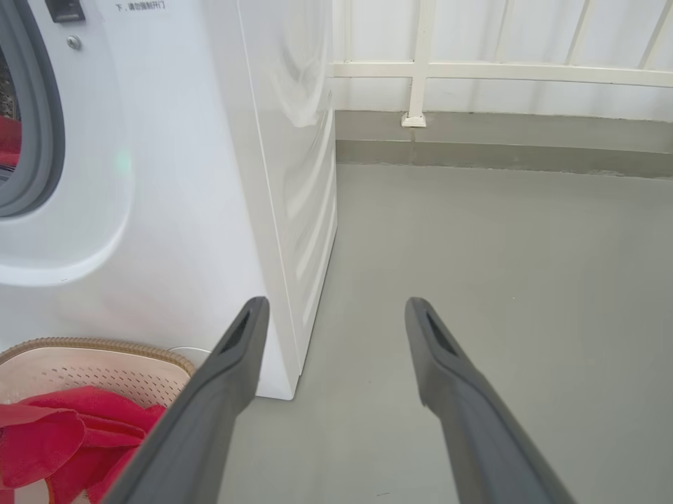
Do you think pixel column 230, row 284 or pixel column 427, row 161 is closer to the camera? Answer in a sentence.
The nearer to the camera, of pixel column 230, row 284 and pixel column 427, row 161, is pixel column 230, row 284.

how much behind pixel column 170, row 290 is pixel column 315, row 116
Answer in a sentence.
Relative to pixel column 170, row 290, pixel column 315, row 116 is further back by 11.5 centimeters.

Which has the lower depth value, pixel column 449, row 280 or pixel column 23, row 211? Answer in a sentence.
Of the two, pixel column 449, row 280 and pixel column 23, row 211, the one nearest the camera is pixel column 23, row 211.

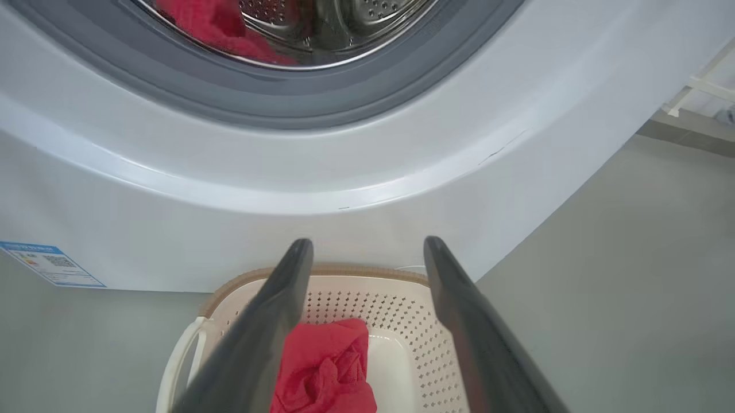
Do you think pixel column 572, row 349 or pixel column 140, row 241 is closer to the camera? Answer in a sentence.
The nearer to the camera, of pixel column 572, row 349 and pixel column 140, row 241, is pixel column 140, row 241.

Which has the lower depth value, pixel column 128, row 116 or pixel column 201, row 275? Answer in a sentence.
Of the two, pixel column 128, row 116 and pixel column 201, row 275, the one nearest the camera is pixel column 128, row 116.

